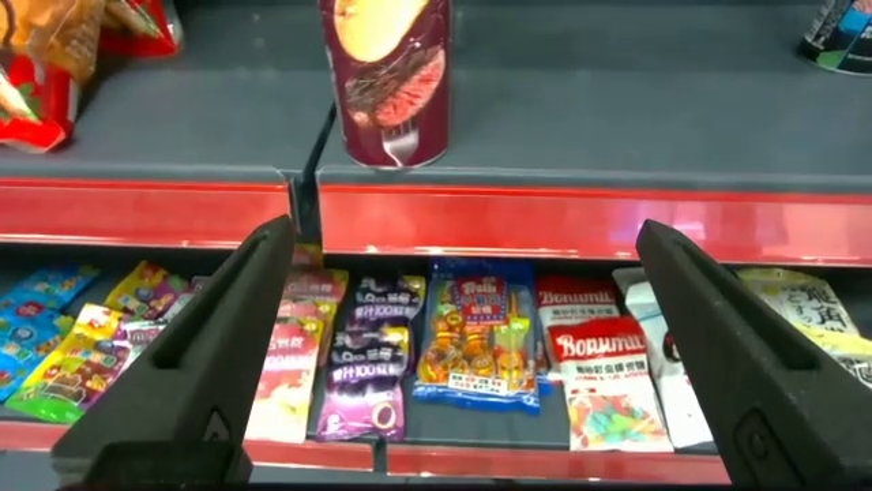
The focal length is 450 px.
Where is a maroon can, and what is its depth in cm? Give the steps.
Pixel: (386, 82)
Endpoints: (334, 84), (448, 84)
Size in pixels = 448 - 334 = 114 px
Actual size ≈ 6.0 cm
Distance from the camera = focal length · actual size / size in pixels = 450 · 6.0 / 114 = 23.7 cm
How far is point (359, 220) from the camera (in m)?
0.257
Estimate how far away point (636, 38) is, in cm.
38.5
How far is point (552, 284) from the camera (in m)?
0.700
